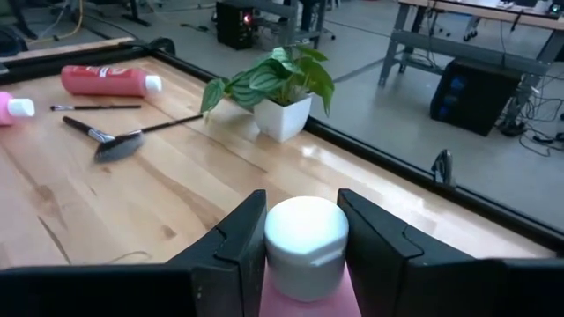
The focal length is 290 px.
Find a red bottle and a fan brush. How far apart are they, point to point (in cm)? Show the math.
Red bottle: pixel (86, 79), depth ≈ 50.6 cm
Fan brush: pixel (115, 150), depth ≈ 38.6 cm
Difference across the image ≈ 17.6 cm
Depth difference = 50.6 − 38.6 = 12.0 cm
Distance = √(difference across the image² + depth difference²) = √(17.6² + 12.0²) = 21.3 cm
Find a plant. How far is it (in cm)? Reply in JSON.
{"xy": [288, 74], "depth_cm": 37.8}
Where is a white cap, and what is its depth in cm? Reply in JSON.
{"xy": [20, 106], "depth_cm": 42.3}
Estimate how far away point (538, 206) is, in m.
1.70
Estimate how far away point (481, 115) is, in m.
2.28
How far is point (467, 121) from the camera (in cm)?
236.4
